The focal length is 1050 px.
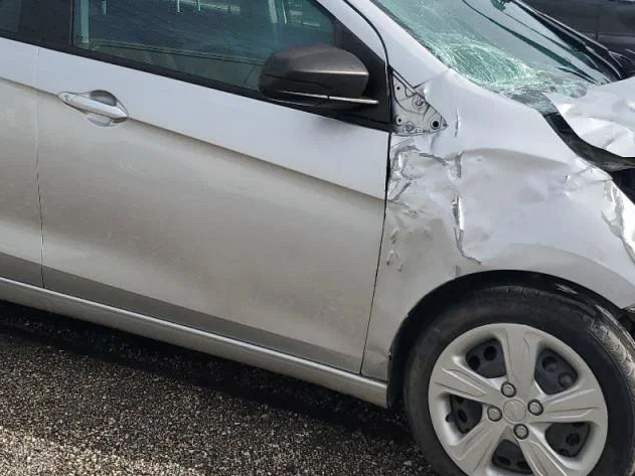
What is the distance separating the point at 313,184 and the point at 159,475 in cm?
101

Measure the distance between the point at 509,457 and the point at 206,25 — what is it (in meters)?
1.62

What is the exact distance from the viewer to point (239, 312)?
3.33m

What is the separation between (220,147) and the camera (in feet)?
10.5

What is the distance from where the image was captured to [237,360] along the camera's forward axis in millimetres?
3471

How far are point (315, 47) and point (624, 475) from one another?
4.85ft

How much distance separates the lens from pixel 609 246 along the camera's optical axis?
281cm

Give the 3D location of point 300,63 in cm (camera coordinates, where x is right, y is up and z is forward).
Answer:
(-5, 49, 295)

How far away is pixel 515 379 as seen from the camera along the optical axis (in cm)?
296

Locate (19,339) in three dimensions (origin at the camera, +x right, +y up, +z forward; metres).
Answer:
(-1.18, -0.40, 4.17)

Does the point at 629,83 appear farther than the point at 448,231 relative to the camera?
Yes

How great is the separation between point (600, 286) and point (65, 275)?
5.94 ft

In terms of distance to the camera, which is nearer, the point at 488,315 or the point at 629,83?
the point at 488,315

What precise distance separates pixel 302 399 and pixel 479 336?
102cm

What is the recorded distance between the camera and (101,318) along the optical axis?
12.0 ft

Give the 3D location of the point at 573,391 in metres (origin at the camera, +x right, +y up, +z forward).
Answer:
(0.70, -0.42, 2.90)

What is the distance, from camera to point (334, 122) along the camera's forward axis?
121 inches

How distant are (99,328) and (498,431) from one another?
6.33 ft

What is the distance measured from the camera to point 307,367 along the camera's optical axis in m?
3.30

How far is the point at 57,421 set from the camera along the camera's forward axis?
11.6ft

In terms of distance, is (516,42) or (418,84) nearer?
(418,84)
